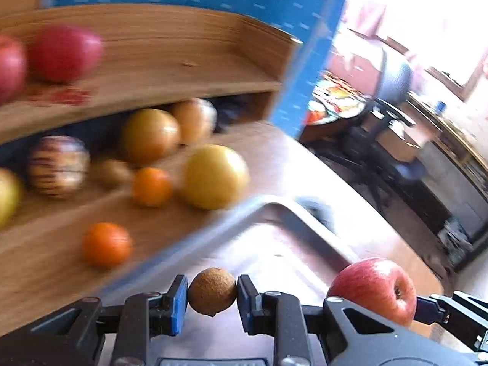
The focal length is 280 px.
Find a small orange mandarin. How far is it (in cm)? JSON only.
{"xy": [106, 242], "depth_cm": 18.5}
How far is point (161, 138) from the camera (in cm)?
25.4
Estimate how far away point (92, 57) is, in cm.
21.8
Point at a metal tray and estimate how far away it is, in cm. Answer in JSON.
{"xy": [267, 239], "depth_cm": 25.6}
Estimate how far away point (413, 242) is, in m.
1.590
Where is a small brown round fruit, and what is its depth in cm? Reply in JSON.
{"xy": [212, 291], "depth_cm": 12.9}
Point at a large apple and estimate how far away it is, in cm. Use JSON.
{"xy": [376, 283], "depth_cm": 14.1}
